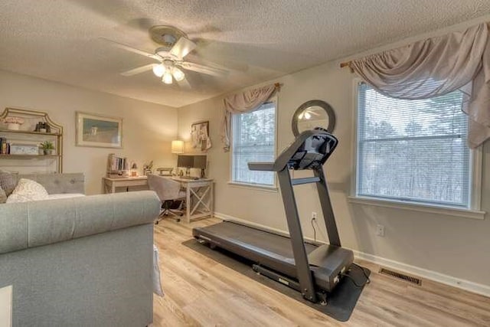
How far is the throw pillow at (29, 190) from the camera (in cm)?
210.5
